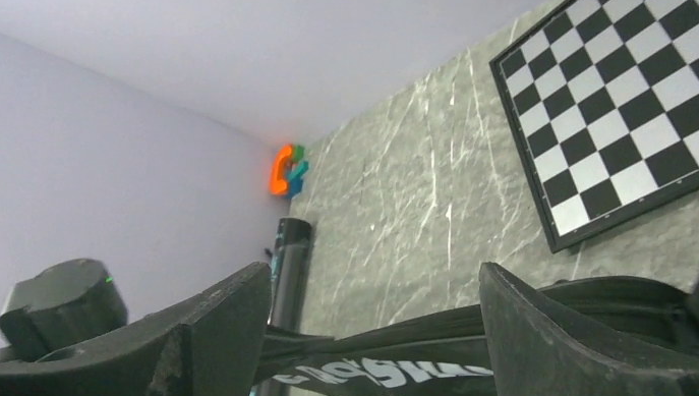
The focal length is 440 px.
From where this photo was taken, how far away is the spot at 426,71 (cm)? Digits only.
79.6
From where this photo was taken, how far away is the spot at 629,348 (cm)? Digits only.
7.0
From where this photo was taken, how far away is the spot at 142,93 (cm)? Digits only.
98.7
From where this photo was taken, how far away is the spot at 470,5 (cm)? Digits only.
65.0
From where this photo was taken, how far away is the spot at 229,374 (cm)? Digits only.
11.3
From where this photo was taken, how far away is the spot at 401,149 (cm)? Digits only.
78.6
